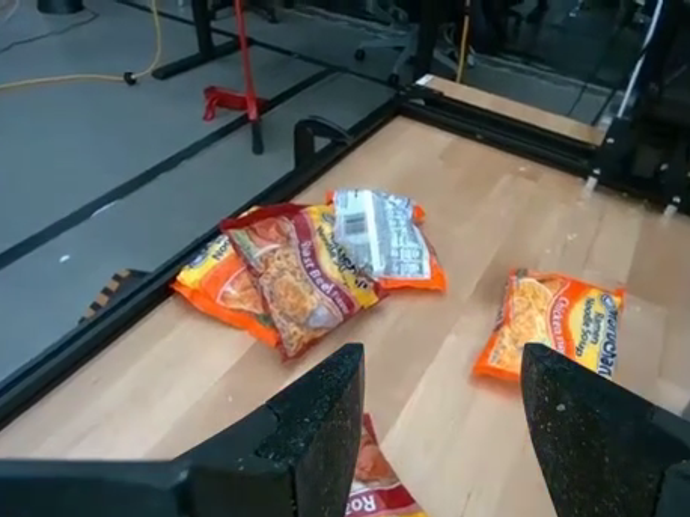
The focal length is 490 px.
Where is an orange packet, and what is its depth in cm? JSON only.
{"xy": [317, 288], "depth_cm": 41.8}
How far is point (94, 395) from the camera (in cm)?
37.2
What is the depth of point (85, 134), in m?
2.12
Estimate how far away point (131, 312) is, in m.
0.42
